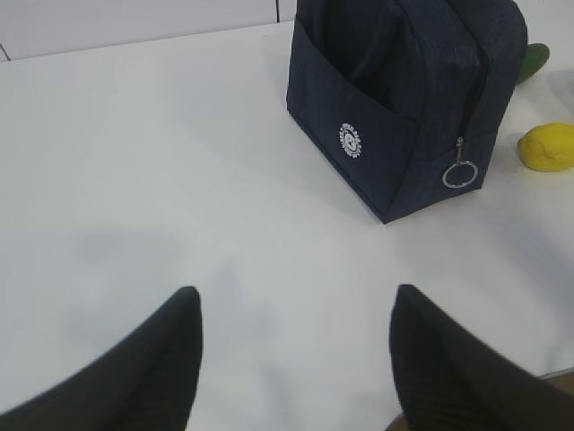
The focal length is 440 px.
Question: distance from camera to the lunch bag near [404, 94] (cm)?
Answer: approx. 35.6 cm

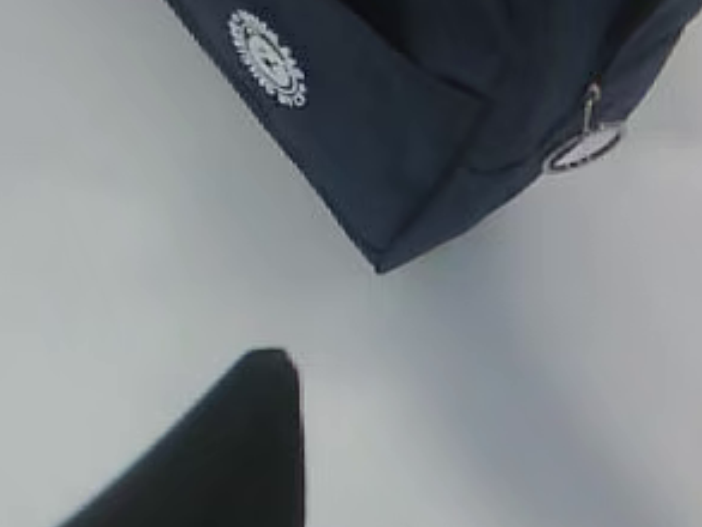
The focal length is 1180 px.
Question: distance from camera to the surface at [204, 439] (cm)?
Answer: approx. 10.2 cm

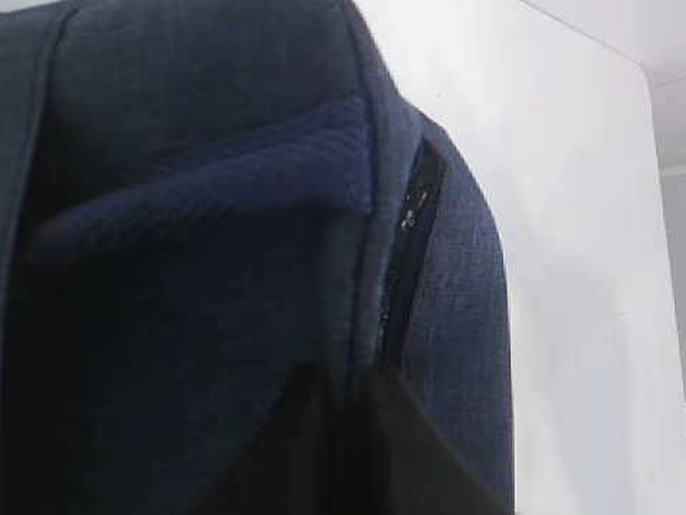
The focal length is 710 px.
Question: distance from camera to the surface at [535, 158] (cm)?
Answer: approx. 61.8 cm

